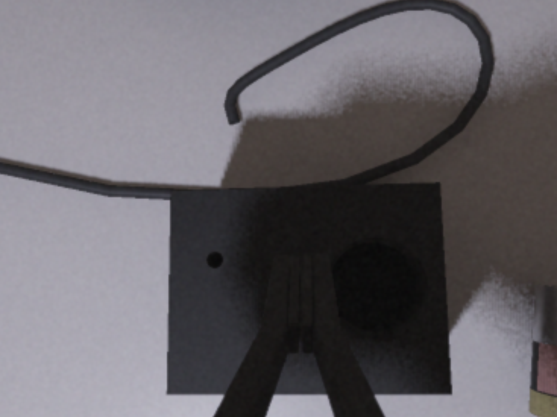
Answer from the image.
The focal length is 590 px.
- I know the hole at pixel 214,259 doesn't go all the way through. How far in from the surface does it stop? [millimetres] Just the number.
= 9
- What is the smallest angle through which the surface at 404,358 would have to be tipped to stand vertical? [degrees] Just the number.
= 90
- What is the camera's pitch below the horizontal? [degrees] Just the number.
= 81
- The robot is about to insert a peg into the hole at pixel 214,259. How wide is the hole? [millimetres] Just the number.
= 6
